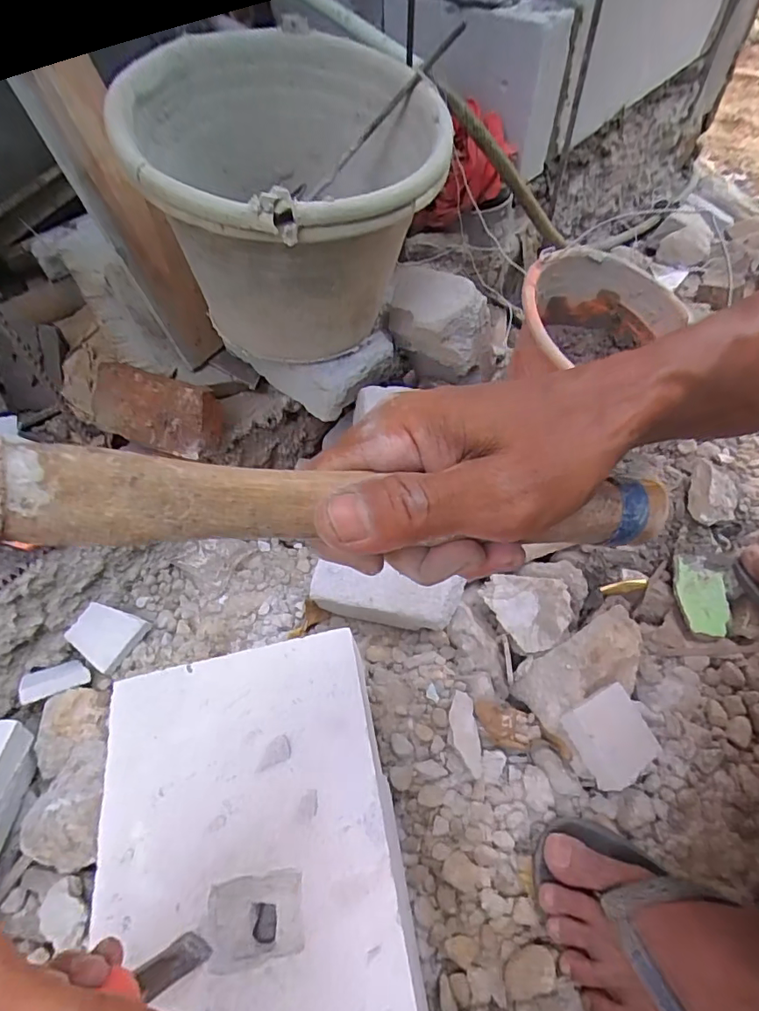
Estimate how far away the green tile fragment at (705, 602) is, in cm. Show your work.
Edge pixels: (694, 557), (710, 637)
Physical size ≈ 9.8 cm
Size in pixels = sqrt((710 - 694)^2 + (637 - 557)^2) = 82 px
Focal length ≈ 520 px
Depth = focal length * physical size / size in pixels = 520 * 9.8 / 82 = 62.1 cm
